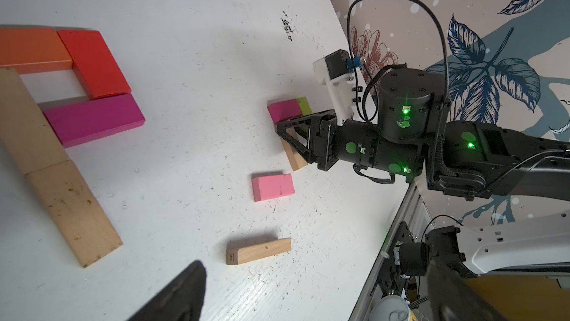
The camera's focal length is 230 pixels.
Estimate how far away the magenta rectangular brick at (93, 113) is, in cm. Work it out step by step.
Real span ≈ 3.1 cm
Edges: (90, 101), (100, 137)
Span in the image = √((100 - 90)² + (137 - 101)²) = 37 px
Depth = focal length × real span / span in the image = 230 × 3.1 / 37 = 19.3 cm
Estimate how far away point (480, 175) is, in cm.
24.4
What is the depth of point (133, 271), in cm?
19.5
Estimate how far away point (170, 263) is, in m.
0.215
